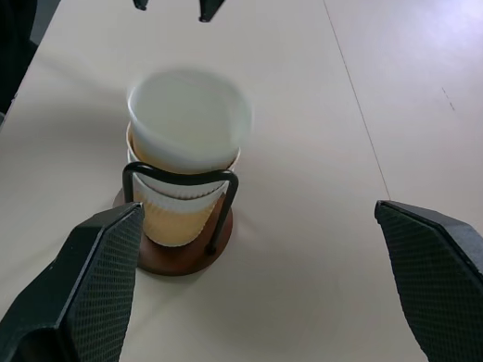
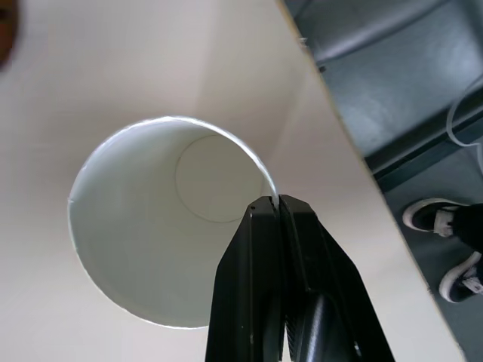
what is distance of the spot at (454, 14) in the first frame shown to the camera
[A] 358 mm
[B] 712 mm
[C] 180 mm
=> [B]
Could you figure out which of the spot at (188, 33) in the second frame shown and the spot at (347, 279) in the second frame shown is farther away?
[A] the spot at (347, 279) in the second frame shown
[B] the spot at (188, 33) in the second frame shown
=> [B]
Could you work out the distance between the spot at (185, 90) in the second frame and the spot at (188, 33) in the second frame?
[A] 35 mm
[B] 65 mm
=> [A]
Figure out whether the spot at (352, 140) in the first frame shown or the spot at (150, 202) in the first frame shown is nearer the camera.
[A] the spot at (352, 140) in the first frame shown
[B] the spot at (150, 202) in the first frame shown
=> [B]
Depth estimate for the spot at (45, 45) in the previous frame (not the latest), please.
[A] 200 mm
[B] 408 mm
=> [B]
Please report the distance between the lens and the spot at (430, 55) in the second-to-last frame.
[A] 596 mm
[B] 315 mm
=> [A]
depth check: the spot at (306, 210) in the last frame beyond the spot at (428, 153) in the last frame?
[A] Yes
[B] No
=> [B]
